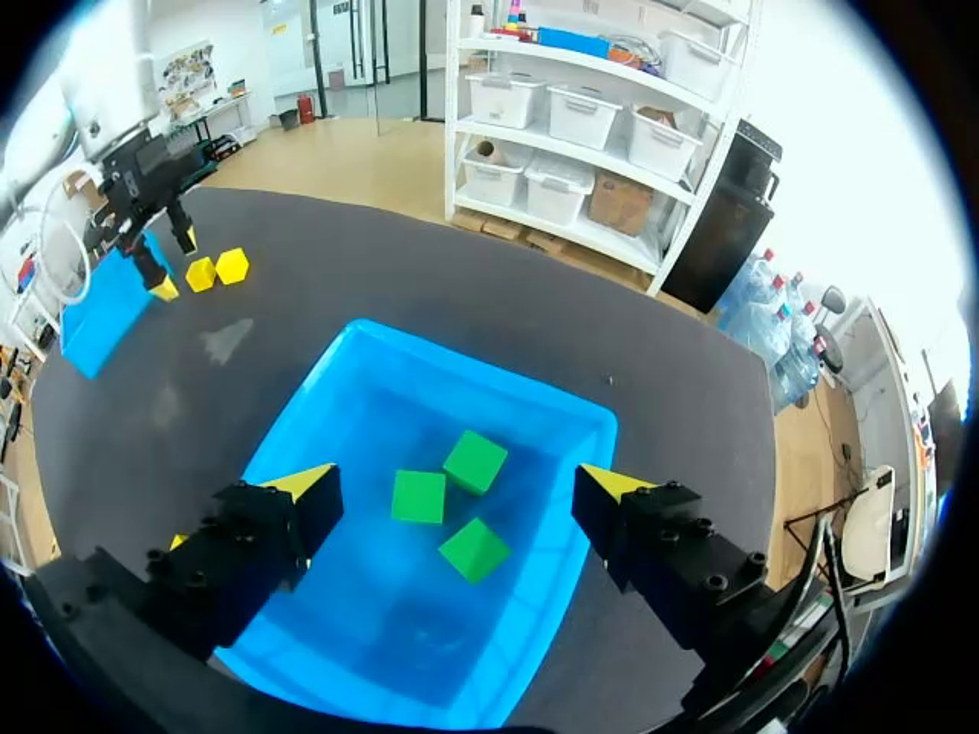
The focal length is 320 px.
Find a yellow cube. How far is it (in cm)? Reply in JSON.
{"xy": [233, 263], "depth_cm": 29.8}
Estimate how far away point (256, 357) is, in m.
0.257
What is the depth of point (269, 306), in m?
0.292
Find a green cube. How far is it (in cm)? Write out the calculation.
Location: (474, 462)
Opposite edges: (453, 450), (495, 475)
Size in pixels = sqrt((495 - 453)^2 + (475 - 450)^2) = 49 px
Physical size: about 2.9 cm
Depth = focal length * physical size / size in pixels = 320 * 2.9 / 49 = 18.9 cm
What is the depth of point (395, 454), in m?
0.213
